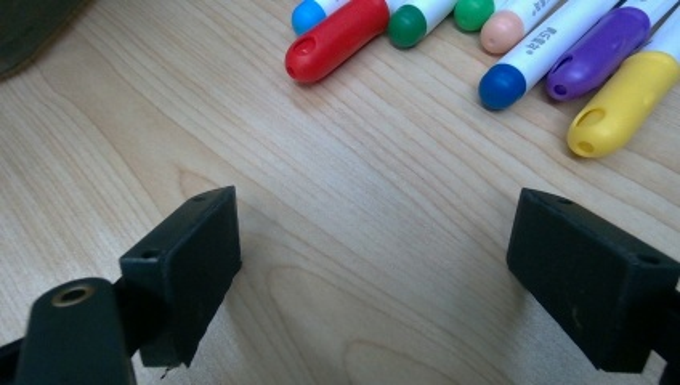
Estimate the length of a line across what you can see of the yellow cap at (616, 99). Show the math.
Physical size ~ 1.5 cm
Endpoints: (603, 87), (642, 121)
Size in the image = sqrt((642 - 603)**2 + (121 - 87)**2) = 52 px
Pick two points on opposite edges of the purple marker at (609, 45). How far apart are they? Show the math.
Physical size ~ 1.6 cm
Endpoints: (593, 28), (623, 59)
Size in the image = sqrt((623 - 593)**2 + (59 - 28)**2) = 43 px
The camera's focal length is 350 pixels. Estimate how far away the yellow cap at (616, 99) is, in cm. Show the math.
Distance = focal length * physical size / size in the image = 350 * 1.5 / 52 = 10.1 cm
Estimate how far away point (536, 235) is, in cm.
7.9
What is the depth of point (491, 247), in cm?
10.3
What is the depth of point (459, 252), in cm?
10.2
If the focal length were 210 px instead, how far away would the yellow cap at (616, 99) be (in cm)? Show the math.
Distance = focal length * physical size / size in the image = 210 * 1.5 / 52 = 6.1 cm
